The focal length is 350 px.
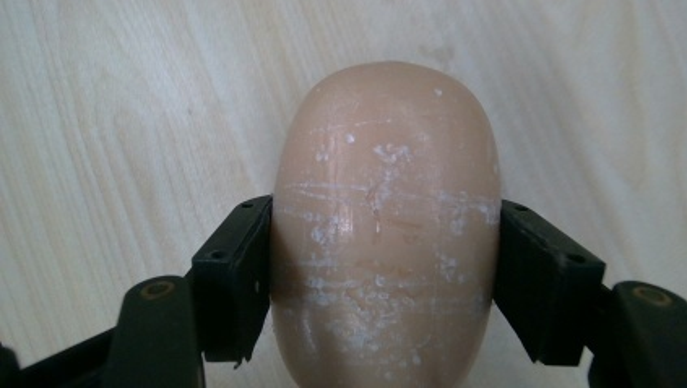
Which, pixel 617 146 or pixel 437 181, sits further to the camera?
pixel 617 146

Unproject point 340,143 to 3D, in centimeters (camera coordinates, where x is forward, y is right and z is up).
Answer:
(7.4, -0.1, 1.1)

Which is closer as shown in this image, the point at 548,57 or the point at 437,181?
the point at 437,181

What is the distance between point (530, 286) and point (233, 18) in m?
0.13

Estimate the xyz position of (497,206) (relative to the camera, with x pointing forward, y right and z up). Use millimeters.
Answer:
(82, 36, -3)

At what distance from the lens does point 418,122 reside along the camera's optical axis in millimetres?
74

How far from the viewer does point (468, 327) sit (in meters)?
0.08

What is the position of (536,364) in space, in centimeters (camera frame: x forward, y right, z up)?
(13.1, 7.2, -6.4)

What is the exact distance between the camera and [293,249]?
0.08m

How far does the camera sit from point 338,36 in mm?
128

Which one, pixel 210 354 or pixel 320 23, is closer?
pixel 210 354

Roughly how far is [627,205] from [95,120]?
198mm

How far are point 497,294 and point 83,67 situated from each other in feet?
0.51

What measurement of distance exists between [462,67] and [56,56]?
5.84 inches

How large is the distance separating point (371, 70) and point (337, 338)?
0.195 feet

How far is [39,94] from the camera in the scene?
0.13 metres

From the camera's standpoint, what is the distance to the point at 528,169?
0.13 metres

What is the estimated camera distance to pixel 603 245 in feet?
0.42

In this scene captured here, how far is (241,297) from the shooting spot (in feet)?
0.22

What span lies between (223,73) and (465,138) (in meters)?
0.09

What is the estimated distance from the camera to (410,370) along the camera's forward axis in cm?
7.2
